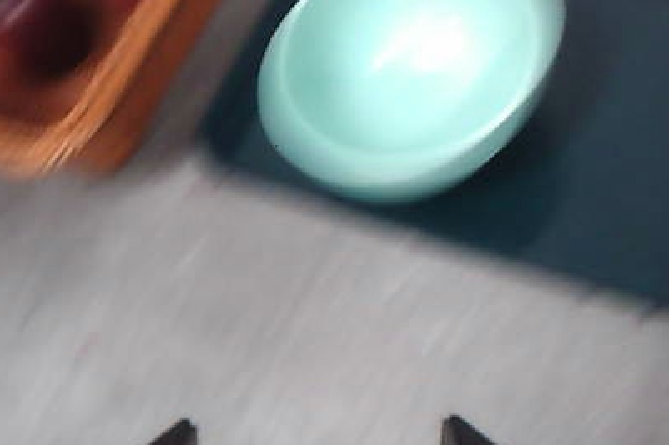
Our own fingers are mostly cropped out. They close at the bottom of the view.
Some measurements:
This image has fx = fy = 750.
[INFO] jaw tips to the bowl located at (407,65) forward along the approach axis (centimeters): 27.9
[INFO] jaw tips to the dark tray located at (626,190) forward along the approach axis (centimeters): 20.5
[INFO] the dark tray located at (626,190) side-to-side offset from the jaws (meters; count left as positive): -0.132
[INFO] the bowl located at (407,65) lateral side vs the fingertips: right
